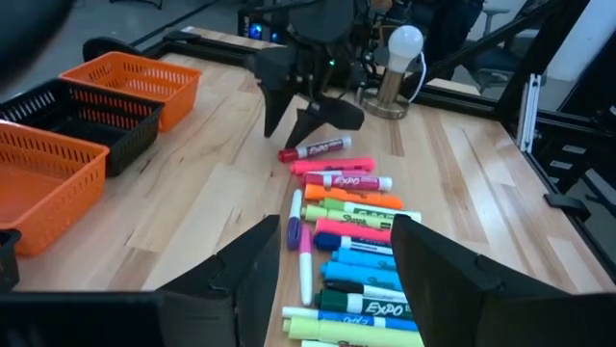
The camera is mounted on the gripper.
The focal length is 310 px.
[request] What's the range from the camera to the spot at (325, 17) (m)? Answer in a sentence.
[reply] The estimated depth of the spot at (325, 17) from the camera is 0.311 m.
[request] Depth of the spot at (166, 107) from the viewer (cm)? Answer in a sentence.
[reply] Relative to the camera, the spot at (166, 107) sits at a depth of 41.0 cm.
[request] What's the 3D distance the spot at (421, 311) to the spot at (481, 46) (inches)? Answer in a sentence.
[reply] The spot at (421, 311) and the spot at (481, 46) sit about 24.6 in from each other.
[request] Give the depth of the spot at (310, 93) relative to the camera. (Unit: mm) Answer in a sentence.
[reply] From the viewpoint of this photo, the spot at (310, 93) is 390 mm away.
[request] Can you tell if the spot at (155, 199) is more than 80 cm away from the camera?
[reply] No
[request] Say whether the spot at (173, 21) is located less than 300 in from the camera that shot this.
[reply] Yes
